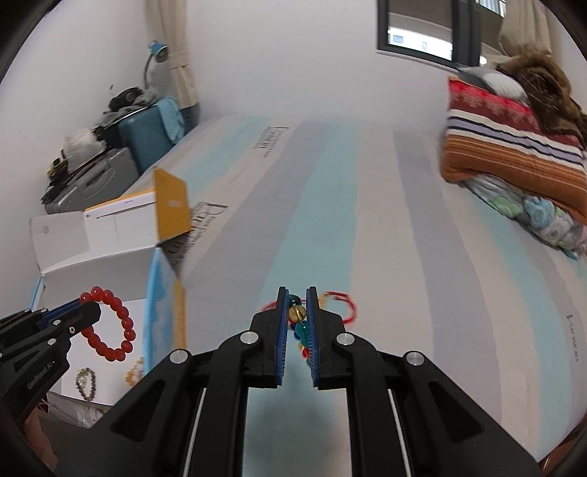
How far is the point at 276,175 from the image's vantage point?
684 millimetres

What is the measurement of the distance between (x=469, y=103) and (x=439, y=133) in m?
0.376

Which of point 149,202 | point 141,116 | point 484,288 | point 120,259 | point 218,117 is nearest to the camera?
point 120,259

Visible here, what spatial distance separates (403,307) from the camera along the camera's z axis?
34.3 cm

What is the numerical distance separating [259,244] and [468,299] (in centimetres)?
44.2

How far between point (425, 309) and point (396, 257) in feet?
0.425

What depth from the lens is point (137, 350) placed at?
10.68 inches

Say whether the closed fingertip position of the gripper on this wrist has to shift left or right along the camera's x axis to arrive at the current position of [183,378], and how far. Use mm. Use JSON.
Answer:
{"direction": "left", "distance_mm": 35}

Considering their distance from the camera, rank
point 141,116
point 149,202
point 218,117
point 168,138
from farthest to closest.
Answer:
point 218,117
point 168,138
point 141,116
point 149,202

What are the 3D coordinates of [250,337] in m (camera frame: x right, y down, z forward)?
(-0.018, 0.035, 0.074)

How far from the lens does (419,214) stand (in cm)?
54.6

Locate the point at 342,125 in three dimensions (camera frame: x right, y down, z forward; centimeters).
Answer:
(20.4, -53.3, 95.7)

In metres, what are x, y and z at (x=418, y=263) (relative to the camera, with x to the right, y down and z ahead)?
(0.246, 0.050, 0.419)

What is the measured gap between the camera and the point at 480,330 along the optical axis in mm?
289

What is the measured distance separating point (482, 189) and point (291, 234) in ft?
2.318

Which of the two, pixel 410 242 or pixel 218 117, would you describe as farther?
pixel 218 117

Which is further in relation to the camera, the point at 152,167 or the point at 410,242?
the point at 152,167

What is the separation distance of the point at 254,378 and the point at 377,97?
3.775ft

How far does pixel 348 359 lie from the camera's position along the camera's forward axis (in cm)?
6.8

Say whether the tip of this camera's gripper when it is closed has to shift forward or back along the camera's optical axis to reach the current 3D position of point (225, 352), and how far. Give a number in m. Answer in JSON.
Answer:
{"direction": "back", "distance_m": 0.065}

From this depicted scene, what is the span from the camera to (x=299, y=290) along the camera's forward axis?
1.237ft

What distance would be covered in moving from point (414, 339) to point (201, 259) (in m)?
0.418

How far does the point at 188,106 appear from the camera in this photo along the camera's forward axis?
3.104ft

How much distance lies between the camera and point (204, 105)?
1.043 meters

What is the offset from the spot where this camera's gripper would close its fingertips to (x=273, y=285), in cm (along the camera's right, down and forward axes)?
(-4.6, 4.3, 25.6)

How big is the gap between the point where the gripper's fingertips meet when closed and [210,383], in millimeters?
83
